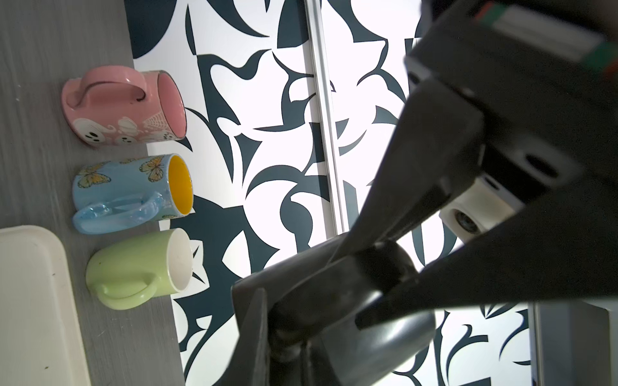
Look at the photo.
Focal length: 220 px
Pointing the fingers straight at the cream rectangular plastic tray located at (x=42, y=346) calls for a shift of 241 mm left and 127 mm down.
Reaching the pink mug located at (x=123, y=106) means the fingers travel 207 mm left, 59 mm up and 224 mm forward.
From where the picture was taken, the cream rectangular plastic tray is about 206 mm away.
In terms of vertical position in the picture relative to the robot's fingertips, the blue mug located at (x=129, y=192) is further up.
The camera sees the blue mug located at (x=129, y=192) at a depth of 262 mm.
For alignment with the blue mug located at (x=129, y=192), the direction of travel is left.
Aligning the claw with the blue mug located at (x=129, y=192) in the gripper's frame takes 197 mm left and 27 mm down.
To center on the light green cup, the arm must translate left.
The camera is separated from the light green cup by 262 mm.
